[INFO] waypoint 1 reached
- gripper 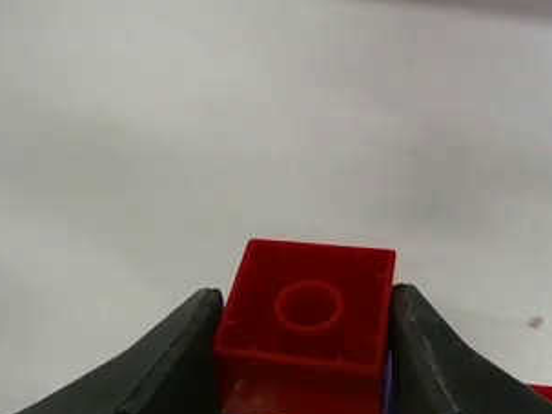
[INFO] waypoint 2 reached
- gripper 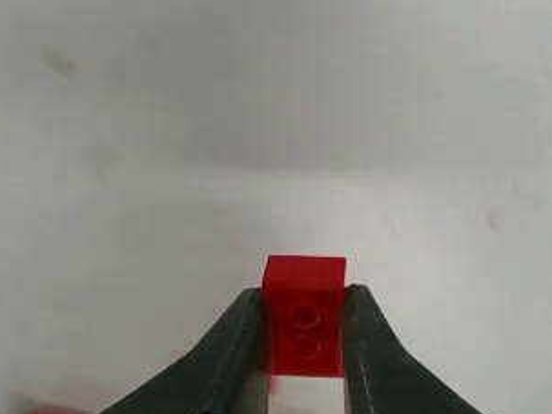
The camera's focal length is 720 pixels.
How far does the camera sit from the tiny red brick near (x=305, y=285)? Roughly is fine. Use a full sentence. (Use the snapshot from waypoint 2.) The depth of the tiny red brick near (x=305, y=285) is 14 centimetres.
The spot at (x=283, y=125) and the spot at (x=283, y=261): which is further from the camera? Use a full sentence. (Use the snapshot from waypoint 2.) Of the spot at (x=283, y=125) and the spot at (x=283, y=261), the one with the larger depth is the spot at (x=283, y=125).
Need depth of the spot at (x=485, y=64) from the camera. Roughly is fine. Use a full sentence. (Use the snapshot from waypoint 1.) Along the camera's viewing axis, the spot at (x=485, y=64) is 26 centimetres out.
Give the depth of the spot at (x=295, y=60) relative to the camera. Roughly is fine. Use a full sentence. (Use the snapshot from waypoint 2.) The depth of the spot at (x=295, y=60) is 18 centimetres.
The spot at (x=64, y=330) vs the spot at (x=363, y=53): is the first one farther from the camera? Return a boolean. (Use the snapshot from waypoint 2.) True
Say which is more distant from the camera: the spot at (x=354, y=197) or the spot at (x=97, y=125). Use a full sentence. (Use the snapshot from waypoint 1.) Depth comparison of the spot at (x=354, y=197) and the spot at (x=97, y=125): the farther is the spot at (x=97, y=125).
